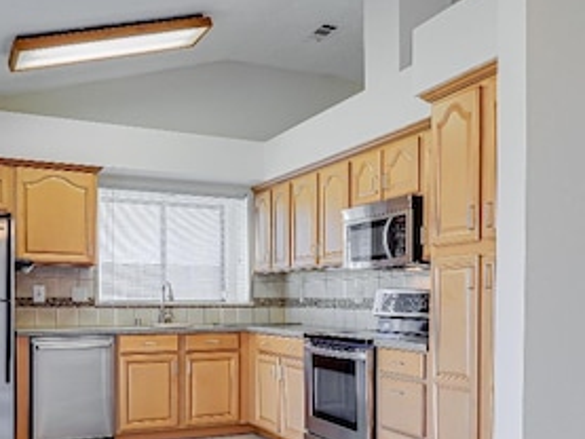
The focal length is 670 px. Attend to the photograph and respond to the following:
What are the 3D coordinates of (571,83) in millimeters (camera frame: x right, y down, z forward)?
(1073, -513, 2667)

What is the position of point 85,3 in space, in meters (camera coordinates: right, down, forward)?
(-1.05, -1.08, 3.52)

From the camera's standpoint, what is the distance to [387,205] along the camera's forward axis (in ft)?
13.7

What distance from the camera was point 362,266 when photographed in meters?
4.42

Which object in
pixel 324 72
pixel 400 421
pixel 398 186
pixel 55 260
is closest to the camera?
pixel 400 421

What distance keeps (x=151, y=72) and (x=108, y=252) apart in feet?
5.10

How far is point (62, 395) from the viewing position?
15.5 feet

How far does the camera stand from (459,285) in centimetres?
325

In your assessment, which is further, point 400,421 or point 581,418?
point 400,421

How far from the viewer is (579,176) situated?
2.65 metres

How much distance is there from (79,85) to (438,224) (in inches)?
136

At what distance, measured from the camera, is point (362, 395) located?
3.86 metres

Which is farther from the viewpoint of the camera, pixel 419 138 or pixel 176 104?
pixel 176 104

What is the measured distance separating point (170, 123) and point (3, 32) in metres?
2.26

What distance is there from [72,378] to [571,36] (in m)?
3.89

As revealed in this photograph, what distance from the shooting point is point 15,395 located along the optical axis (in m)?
4.59

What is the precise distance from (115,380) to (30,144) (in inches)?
74.0

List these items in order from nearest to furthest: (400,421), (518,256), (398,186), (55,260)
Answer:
1. (518,256)
2. (400,421)
3. (398,186)
4. (55,260)

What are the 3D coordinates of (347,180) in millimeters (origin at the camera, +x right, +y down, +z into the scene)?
(390, -263, 4840)

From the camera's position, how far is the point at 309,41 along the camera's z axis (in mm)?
5695

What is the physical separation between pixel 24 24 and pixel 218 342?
2.78 m

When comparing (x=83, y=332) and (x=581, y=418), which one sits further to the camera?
(x=83, y=332)

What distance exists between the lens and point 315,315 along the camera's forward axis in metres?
5.78
